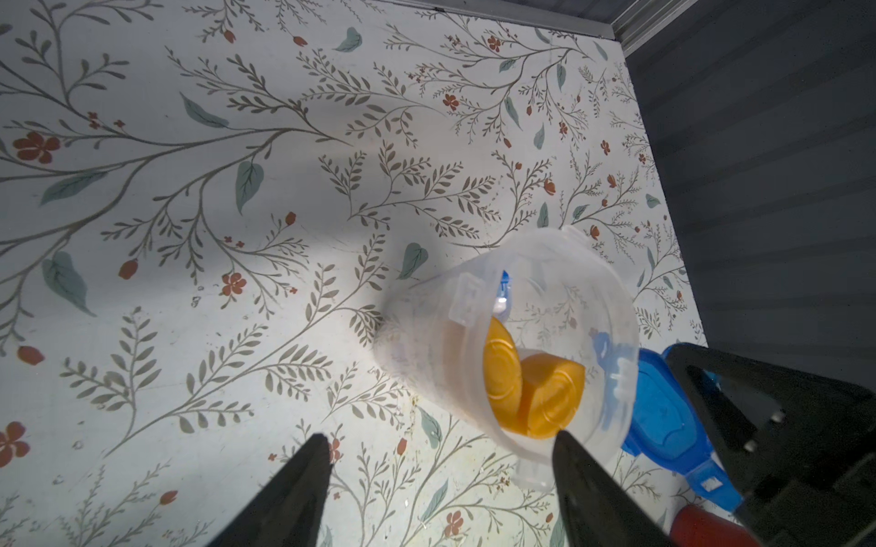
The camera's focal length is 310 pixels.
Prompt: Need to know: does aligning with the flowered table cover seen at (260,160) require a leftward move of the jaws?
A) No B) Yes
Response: B

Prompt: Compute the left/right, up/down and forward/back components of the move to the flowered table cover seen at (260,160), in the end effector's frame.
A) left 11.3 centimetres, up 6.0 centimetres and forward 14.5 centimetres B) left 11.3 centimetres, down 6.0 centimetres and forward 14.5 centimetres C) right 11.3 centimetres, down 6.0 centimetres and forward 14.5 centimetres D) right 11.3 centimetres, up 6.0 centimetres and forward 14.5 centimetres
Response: A

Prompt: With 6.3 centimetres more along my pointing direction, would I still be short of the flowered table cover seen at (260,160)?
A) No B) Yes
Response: B

